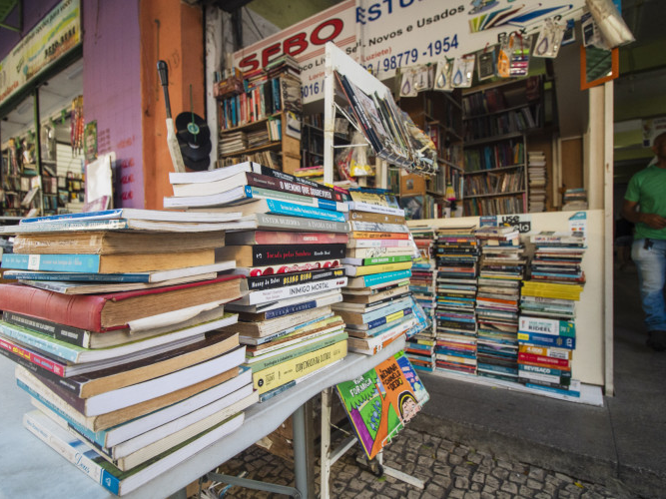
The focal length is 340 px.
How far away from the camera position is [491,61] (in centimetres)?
228

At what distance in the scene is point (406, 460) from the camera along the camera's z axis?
1707mm

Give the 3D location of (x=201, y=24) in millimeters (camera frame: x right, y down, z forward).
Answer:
(-1353, -2306, 3510)

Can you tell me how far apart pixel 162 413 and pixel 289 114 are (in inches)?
118

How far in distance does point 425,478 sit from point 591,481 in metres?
0.72

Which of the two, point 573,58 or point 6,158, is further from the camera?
point 6,158

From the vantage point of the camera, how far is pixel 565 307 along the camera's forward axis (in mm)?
2087

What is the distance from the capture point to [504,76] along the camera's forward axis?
221 cm

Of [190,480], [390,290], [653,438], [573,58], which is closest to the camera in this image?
[190,480]

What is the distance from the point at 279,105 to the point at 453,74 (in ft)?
5.01

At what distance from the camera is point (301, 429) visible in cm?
98

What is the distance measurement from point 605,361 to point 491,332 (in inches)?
25.2

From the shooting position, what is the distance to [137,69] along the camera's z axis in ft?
11.6

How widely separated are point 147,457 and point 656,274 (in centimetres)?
351

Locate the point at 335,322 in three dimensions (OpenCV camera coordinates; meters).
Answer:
(0.01, 0.20, 0.94)

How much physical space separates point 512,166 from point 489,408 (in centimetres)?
396

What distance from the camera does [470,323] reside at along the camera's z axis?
7.83 feet

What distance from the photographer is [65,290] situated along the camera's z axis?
49 cm

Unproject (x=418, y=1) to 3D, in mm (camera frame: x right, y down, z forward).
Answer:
(637, -1846, 2566)

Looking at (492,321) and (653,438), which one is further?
(492,321)

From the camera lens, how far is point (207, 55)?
11.7 ft

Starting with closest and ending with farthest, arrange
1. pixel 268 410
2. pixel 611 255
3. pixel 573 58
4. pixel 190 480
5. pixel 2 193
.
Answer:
pixel 190 480 < pixel 268 410 < pixel 611 255 < pixel 573 58 < pixel 2 193

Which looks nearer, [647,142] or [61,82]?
[61,82]
